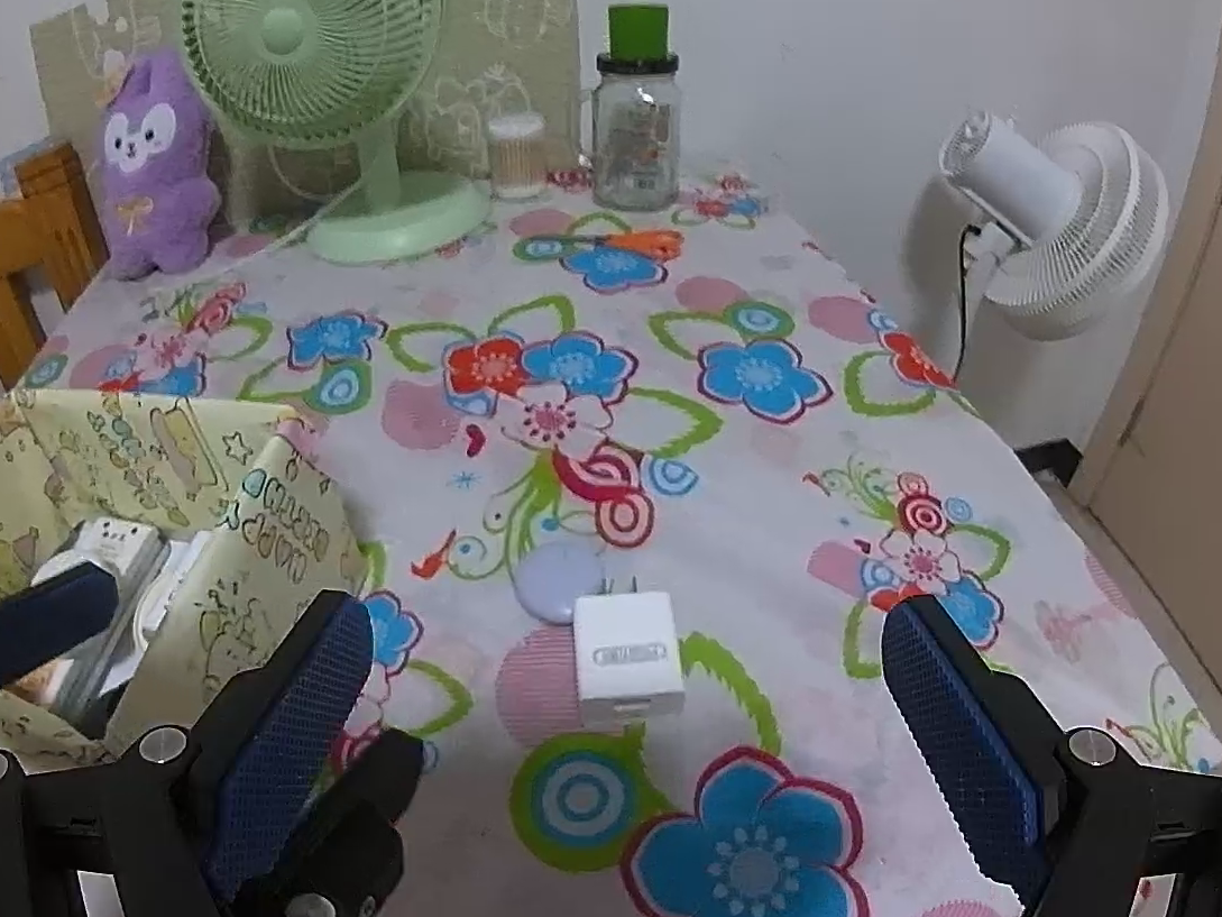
- If the white fan gets picked up only if it is not closer to the camera than the white plug-in charger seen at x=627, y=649, does the white fan get picked up?
- Yes
- Assuming the lens faces north, is the white plug-in charger east or west of the white fan?
- West
- With the camera turning rightward, would whatever is at the centre of the current view leave the shot later or earlier than the white fan?
- Earlier
- Would it be incorrect to say the white plug-in charger sits farther from the lens than the white fan?
- Yes
